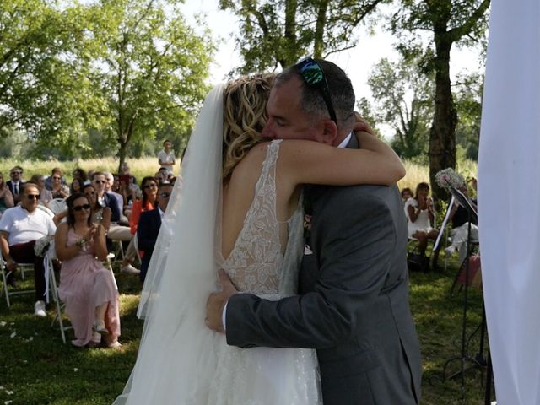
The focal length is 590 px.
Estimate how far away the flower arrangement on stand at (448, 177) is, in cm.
583.0
